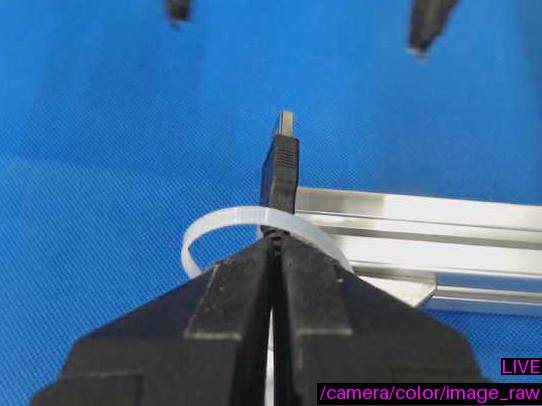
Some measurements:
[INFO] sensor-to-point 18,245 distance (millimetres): 227
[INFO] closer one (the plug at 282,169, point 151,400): point 151,400
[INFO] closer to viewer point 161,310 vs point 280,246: point 161,310
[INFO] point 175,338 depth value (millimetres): 91
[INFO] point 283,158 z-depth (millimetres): 163
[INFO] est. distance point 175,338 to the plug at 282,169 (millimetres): 77
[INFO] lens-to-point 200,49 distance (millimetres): 291
